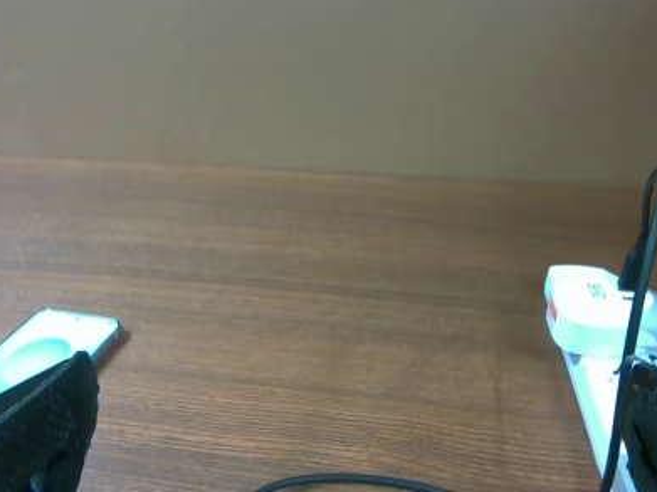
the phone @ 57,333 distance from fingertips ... 350 mm
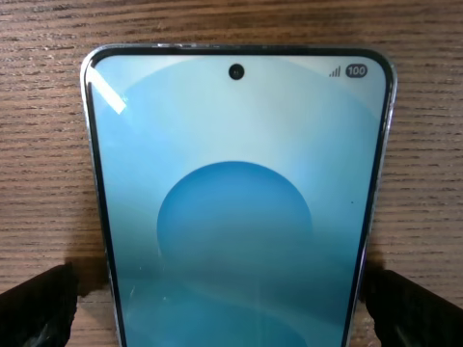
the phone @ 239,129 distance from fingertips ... 48 mm
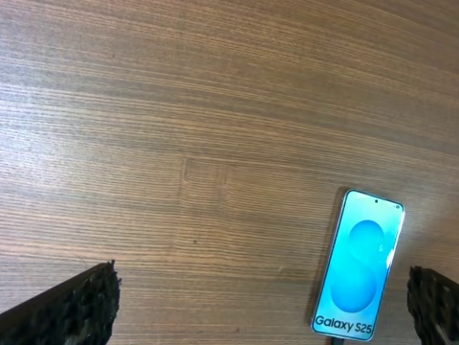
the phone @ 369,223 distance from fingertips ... 245 mm
